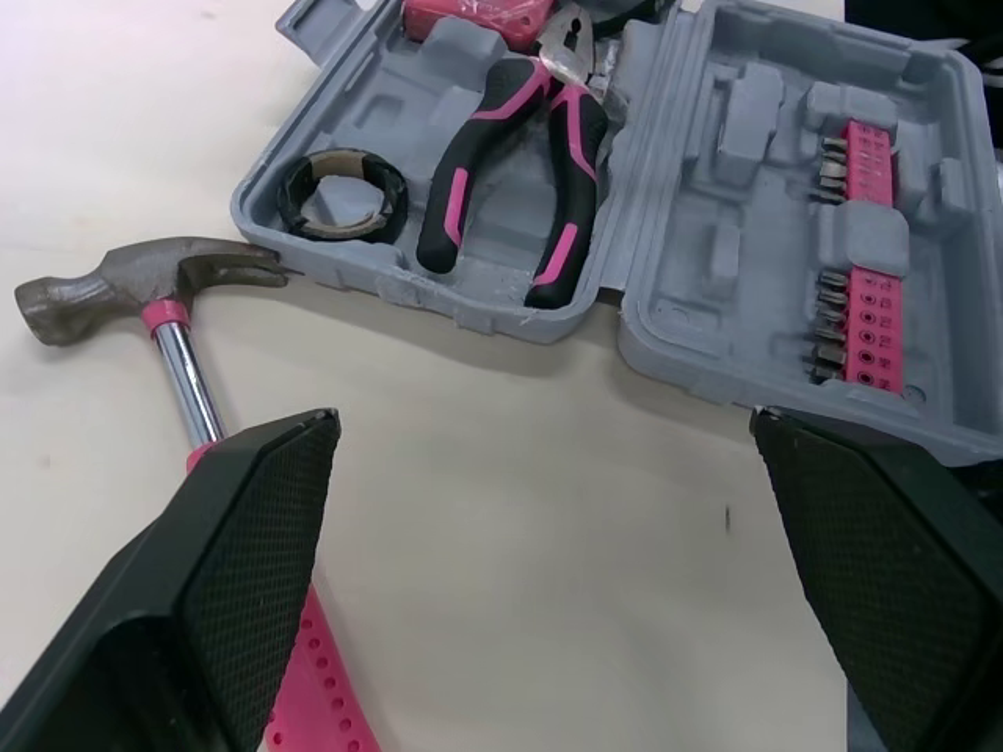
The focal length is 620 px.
1. If the photo were rotated 180 degrees, which side would the dark tape roll end up on, left or right?
right
2. Does hugging the left side of the frame give less or more clearance from the dark tape roll than hugging the right side?
less
